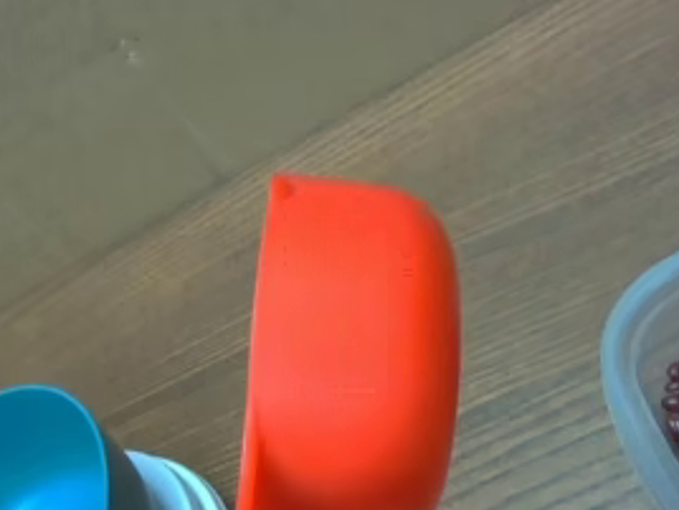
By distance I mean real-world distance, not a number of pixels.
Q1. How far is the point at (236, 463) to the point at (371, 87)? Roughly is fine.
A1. roughly 27 centimeters

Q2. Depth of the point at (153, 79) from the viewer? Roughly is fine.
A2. roughly 53 centimeters

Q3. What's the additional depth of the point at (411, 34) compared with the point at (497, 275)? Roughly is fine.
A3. roughly 12 centimeters

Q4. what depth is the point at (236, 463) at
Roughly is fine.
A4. roughly 42 centimeters

